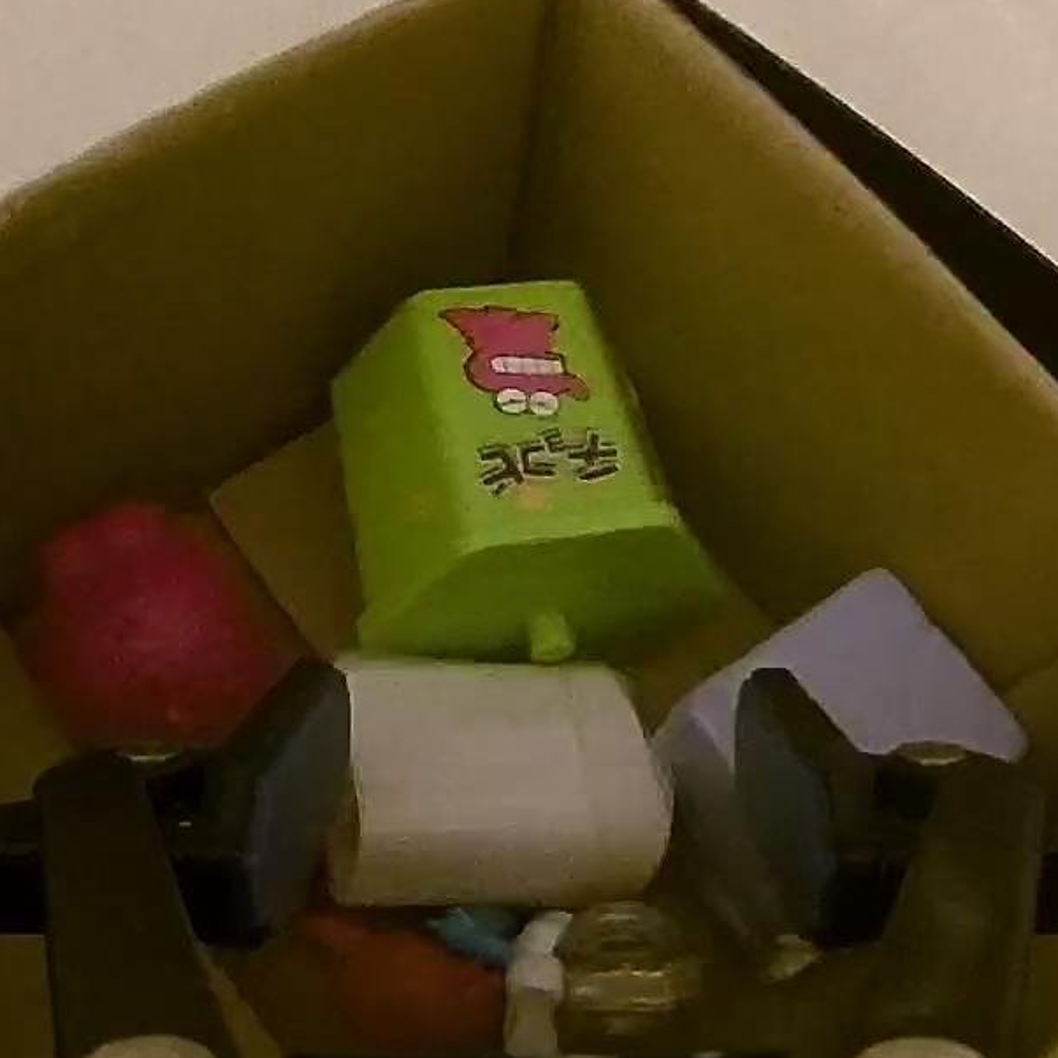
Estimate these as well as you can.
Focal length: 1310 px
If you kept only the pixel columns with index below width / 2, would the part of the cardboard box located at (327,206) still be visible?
yes
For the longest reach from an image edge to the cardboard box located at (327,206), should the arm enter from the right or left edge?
right
